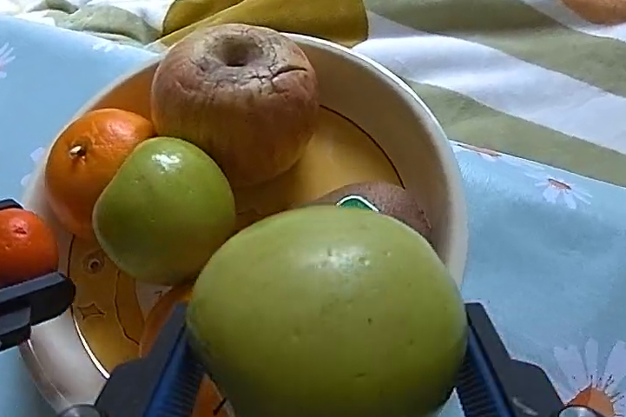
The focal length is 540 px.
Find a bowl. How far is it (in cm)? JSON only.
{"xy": [378, 132], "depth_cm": 24.5}
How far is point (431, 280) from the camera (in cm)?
9.2
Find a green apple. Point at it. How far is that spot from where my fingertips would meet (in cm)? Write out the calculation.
Where the fingertips would meet: at (328, 329), depth ≈ 12.9 cm
Green apple: at (325, 320), depth ≈ 8.4 cm
Forward = object depth - fingertip depth = 8.4 - 12.9 = -4.5 cm
Right of the fingertips ≈ -0.1 cm
Down from the fingertips ≈ -1.4 cm
Distance = sqrt(forward^2 + right^2 + down^2) = sqrt((-4.5)^2 + (-0.1)^2 + (-1.4)^2) = 4.7 cm
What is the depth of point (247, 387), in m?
0.087
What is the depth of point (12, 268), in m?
0.164
